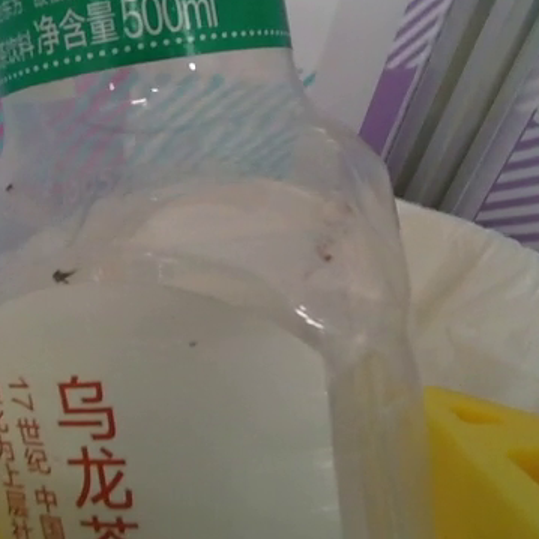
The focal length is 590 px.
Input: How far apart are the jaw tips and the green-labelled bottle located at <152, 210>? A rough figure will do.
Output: 4 cm in a straight line.
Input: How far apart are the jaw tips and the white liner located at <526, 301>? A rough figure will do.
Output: 20 cm in a straight line.
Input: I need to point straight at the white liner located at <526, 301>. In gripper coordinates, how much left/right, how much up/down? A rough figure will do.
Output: Shift 14 cm right and 7 cm down.
